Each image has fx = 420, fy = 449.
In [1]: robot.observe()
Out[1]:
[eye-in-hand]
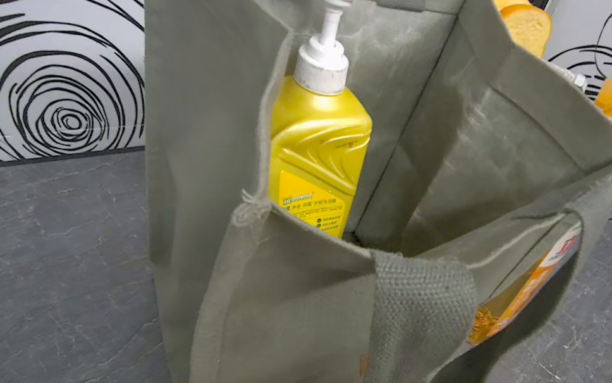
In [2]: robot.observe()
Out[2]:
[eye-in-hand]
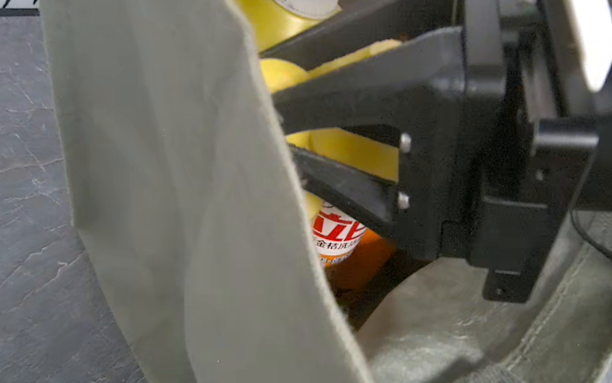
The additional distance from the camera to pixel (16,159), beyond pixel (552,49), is 27.9 centimetres.
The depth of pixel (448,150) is 10.7 centimetres.
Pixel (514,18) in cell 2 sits 11.2 centimetres from the camera.
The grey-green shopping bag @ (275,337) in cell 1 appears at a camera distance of 21.0 centimetres.
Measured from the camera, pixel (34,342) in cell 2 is 30.4 centimetres away.
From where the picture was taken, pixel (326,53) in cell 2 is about 16.1 centimetres away.
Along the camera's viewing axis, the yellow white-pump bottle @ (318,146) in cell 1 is 30.7 centimetres out.
